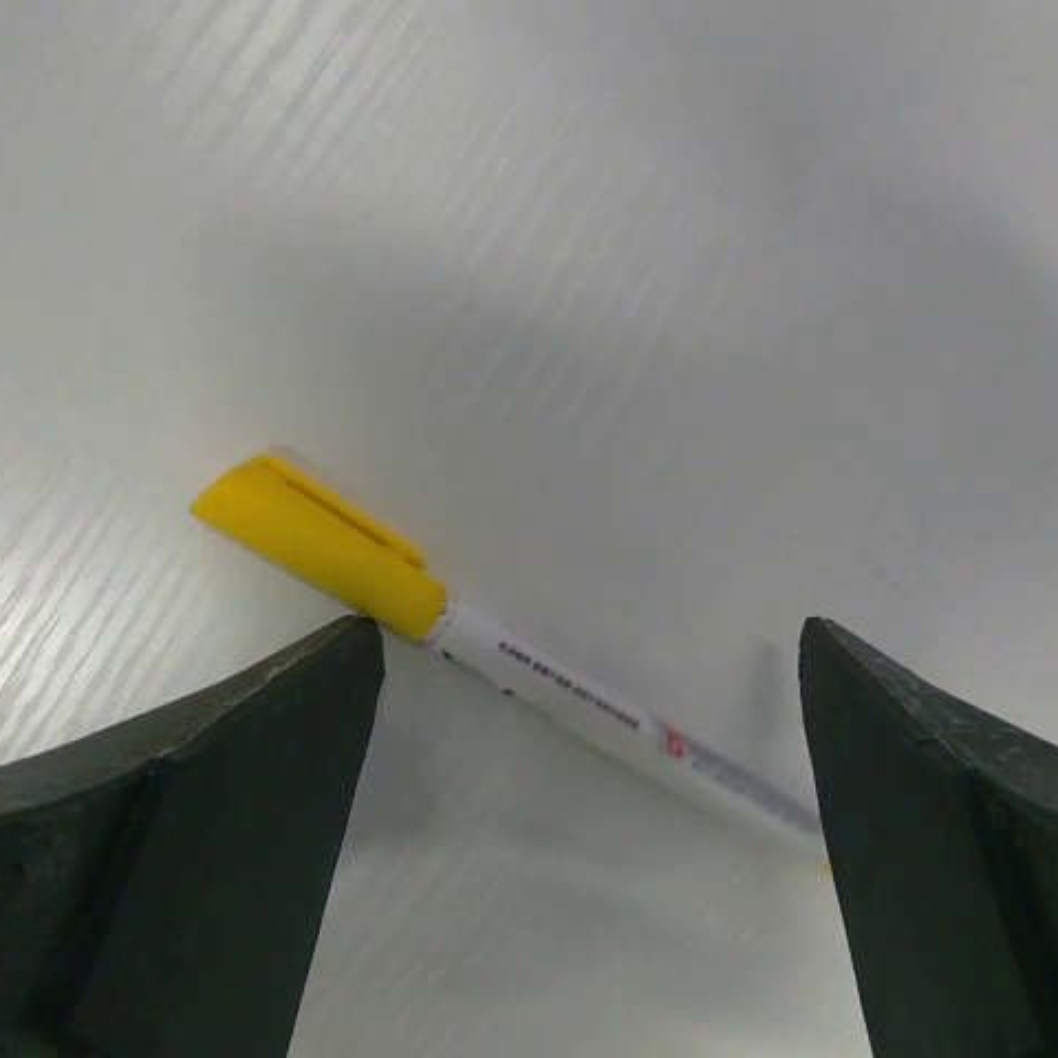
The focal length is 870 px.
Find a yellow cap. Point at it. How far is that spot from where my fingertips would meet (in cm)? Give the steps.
Where the fingertips would meet: pixel (626, 643), depth ≈ 14.9 cm
Yellow cap: pixel (265, 505), depth ≈ 13.8 cm
Forward = object depth - fingertip depth = 13.8 - 14.9 = -1.1 cm
Right of the fingertips ≈ -5.8 cm
Down from the fingertips ≈ -2.3 cm
Straight-line distance = √(forward² + right² + down²) = √((-1.1)² + (-5.8)² + (-2.3)²) = 6.3 cm
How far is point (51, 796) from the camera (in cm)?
7.4
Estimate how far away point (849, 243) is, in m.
0.163
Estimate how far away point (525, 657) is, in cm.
15.9
